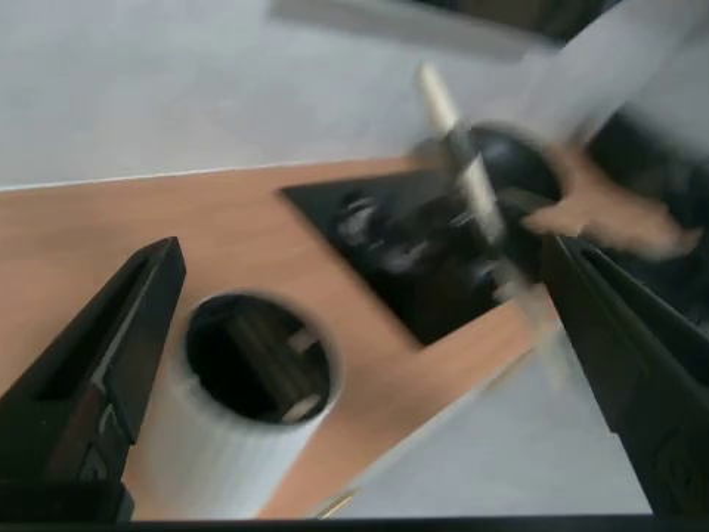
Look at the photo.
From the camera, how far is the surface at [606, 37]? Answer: around 1406 mm
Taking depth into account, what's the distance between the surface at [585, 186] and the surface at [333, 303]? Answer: around 1107 mm
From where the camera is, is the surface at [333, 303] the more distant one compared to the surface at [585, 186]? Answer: no
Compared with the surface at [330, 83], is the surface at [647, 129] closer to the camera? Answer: no
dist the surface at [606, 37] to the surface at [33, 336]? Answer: around 1584 mm
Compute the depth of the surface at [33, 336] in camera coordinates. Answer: around 491 mm
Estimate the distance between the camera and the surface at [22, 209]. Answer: around 604 mm
